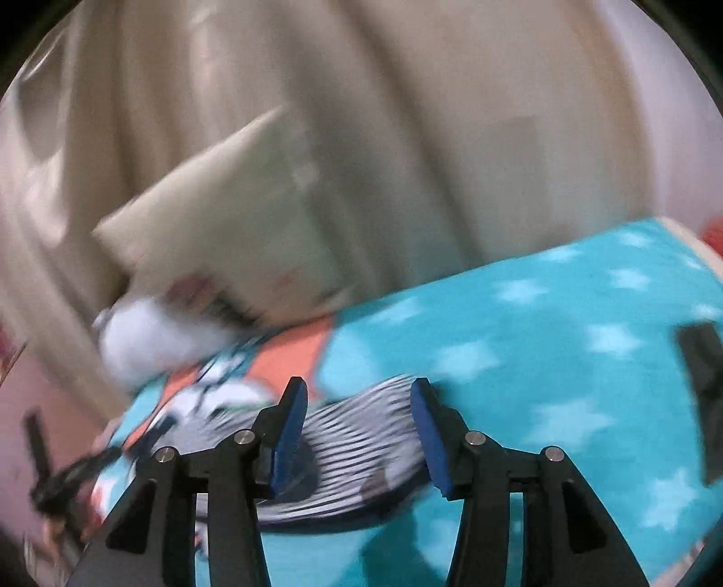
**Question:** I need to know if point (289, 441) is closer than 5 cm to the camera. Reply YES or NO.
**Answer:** NO

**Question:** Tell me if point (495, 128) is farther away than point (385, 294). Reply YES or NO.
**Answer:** NO

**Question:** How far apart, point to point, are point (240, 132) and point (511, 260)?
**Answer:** Close to 34.5 cm.

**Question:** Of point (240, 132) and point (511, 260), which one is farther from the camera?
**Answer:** Farther: point (511, 260)

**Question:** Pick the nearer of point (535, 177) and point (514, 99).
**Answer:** The closer one is point (514, 99).

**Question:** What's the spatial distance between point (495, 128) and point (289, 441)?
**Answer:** 34.9 cm or so.

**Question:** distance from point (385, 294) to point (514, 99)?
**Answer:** roughly 32.3 cm

